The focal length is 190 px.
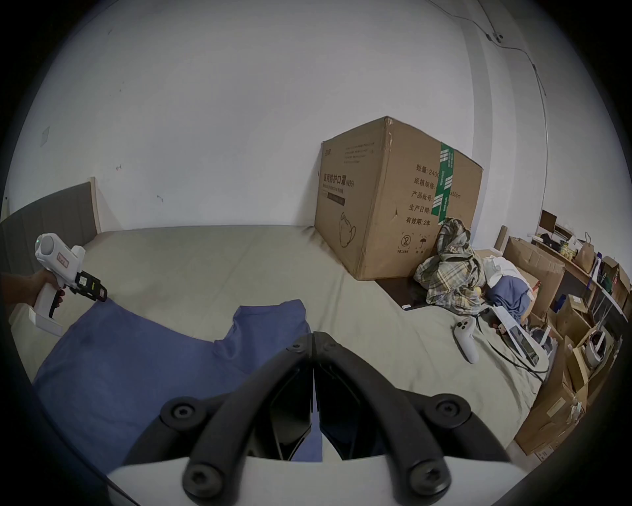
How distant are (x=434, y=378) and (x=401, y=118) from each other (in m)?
1.36

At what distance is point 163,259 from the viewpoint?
53.3cm

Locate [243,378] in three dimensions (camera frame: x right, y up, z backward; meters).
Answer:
(-0.117, -0.200, -0.243)

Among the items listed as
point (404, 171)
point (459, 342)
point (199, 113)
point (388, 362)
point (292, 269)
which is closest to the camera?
point (388, 362)

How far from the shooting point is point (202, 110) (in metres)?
0.67

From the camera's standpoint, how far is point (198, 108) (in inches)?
26.01

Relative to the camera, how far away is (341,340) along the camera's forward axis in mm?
350

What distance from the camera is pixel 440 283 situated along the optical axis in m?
0.46

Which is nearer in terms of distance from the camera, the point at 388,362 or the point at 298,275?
the point at 388,362

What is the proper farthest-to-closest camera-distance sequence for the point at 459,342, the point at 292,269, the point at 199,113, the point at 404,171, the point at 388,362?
the point at 199,113
the point at 292,269
the point at 404,171
the point at 459,342
the point at 388,362

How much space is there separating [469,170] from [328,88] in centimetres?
84.7

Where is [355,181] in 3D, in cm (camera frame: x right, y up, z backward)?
(13.4, 24.3, -59.1)

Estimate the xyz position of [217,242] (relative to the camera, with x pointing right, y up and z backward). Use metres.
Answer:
(-0.421, 0.046, -0.722)

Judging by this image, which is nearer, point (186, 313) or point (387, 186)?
point (186, 313)

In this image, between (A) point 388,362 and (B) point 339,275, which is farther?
(B) point 339,275

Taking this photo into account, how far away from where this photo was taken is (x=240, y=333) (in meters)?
0.33

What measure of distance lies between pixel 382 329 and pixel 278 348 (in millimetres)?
233

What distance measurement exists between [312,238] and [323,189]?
0.881ft

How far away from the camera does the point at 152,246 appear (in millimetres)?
604

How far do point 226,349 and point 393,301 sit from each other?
43.3 cm

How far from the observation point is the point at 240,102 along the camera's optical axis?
28.16 inches

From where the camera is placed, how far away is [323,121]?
87.2 cm

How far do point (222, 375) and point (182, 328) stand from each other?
0.15m
